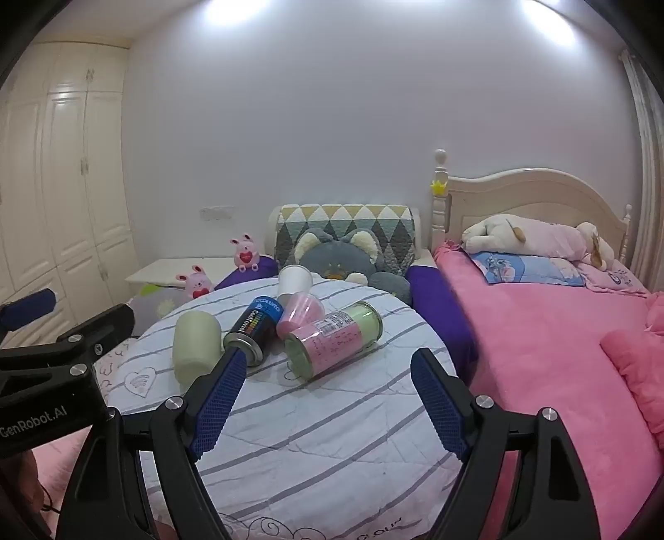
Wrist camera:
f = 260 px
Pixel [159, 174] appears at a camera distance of 136 centimetres.
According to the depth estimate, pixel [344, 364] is 35 centimetres from the camera.
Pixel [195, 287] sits 74 centimetres from the camera.
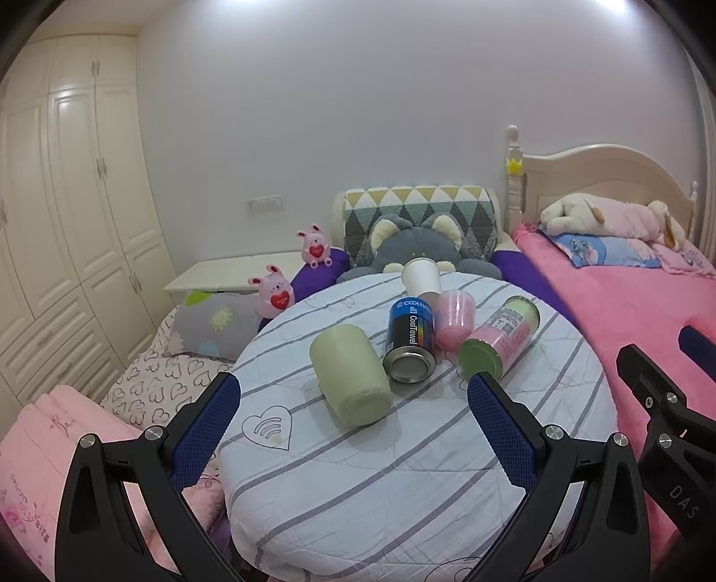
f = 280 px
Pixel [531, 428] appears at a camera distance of 7 centimetres.
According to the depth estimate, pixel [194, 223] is 154 centimetres from the camera.
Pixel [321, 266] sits 102 centimetres from the camera.
